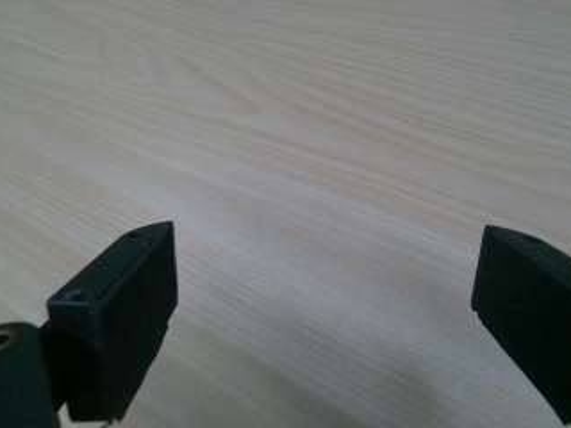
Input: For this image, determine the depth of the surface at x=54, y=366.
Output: That's 6.6 centimetres.
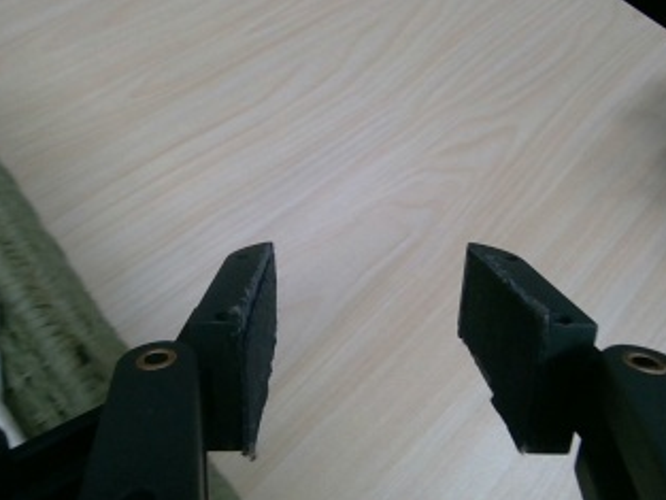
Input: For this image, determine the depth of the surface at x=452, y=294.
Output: That's 27.2 centimetres.
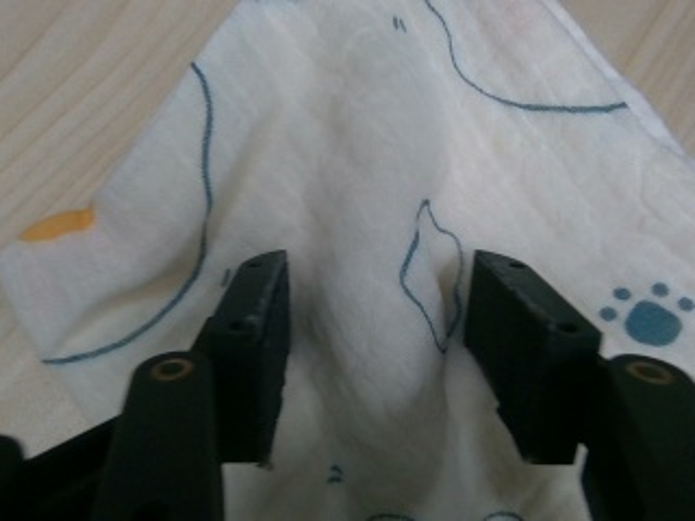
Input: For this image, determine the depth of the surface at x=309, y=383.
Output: That's 9.3 centimetres.
